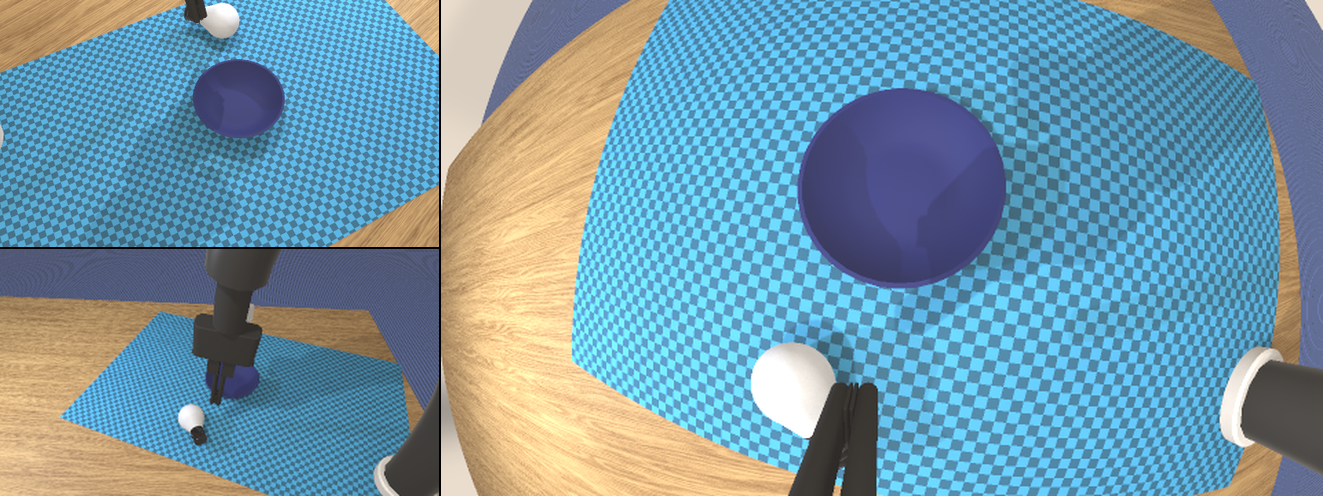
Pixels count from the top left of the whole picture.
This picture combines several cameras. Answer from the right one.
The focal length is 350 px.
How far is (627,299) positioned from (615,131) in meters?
0.172

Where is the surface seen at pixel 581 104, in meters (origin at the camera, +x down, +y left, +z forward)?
(-0.174, 0.362, 0.284)

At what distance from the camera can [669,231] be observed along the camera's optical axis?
0.795 feet

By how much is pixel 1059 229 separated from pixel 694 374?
11.09 inches

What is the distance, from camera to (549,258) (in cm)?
26.6

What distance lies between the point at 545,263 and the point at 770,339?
0.320m

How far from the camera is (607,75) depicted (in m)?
0.282

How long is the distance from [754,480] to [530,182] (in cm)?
46.0

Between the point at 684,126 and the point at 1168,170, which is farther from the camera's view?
the point at 684,126

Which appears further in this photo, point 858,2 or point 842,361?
point 858,2

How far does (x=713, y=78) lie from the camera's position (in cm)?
25.3

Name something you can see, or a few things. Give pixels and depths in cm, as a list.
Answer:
- bowl (902,188): 21.8 cm
- bulb (794,387): 16.9 cm

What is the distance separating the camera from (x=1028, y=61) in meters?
0.221

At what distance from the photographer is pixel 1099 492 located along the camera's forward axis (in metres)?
0.180

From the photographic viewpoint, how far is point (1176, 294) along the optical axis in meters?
0.189

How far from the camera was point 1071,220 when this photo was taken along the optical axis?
0.206 meters

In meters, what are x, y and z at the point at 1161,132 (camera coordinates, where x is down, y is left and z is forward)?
(-0.091, -0.222, 0.202)
